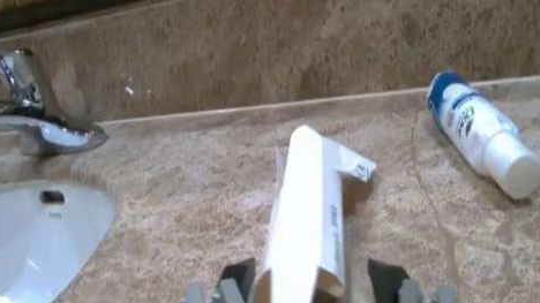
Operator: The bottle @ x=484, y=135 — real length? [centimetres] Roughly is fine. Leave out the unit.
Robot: 13
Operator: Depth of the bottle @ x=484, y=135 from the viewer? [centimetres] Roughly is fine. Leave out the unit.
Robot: 28
